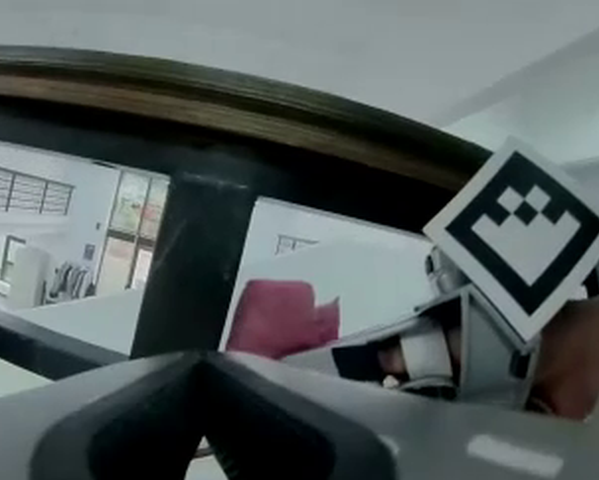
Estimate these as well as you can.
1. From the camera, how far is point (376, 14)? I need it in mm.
Its depth is about 2820 millimetres.
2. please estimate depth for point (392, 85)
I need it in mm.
Depth: 2812 millimetres.
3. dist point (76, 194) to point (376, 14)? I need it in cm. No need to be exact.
Best guess: 691 centimetres.
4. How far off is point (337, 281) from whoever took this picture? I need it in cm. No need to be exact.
Point (337, 281) sits about 173 centimetres away.
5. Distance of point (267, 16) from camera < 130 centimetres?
nope
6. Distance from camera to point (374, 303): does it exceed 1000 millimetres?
yep
